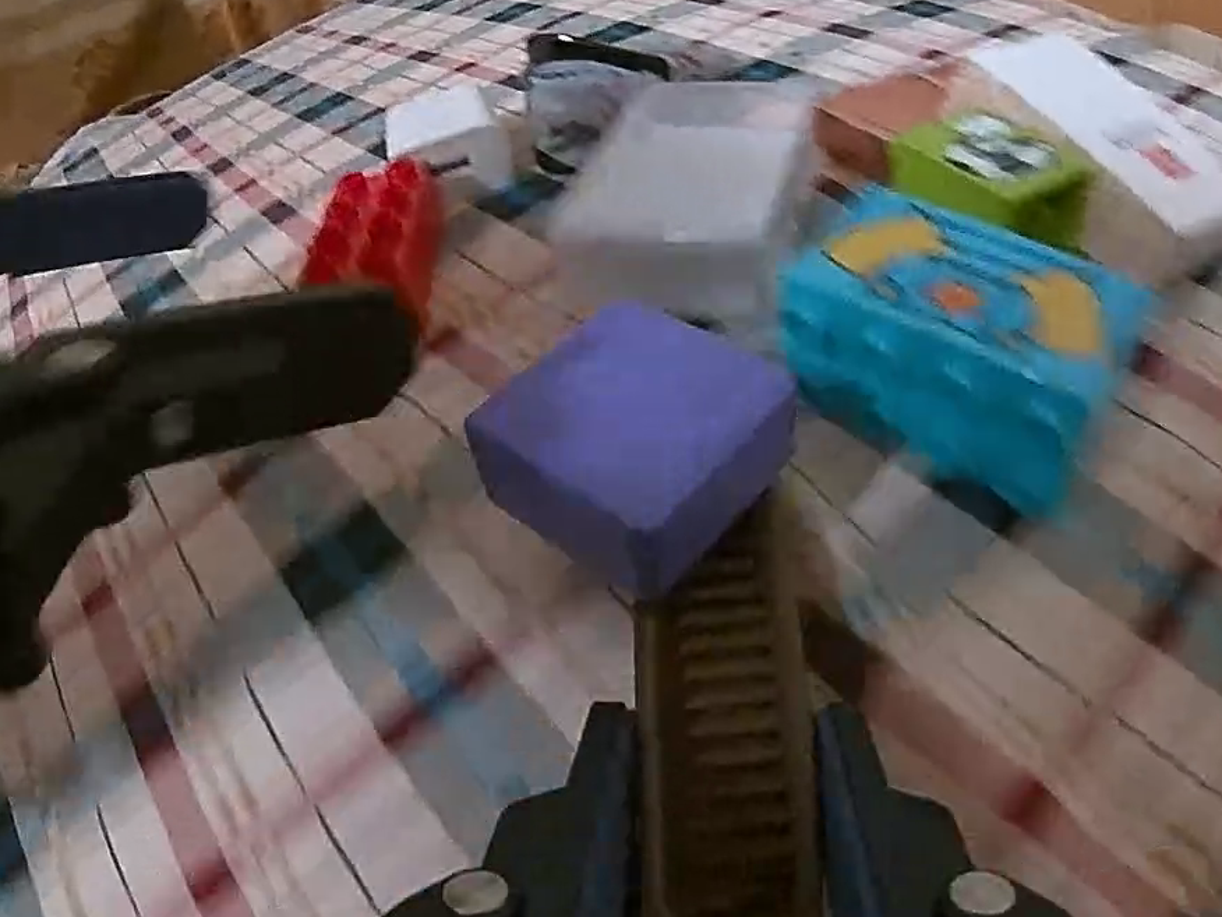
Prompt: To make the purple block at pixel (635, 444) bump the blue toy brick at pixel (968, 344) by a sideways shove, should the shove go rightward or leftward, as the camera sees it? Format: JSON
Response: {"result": "rightward"}

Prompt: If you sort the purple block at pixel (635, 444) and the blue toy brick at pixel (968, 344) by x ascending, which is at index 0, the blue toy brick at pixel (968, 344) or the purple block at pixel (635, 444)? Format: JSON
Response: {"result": "the purple block"}

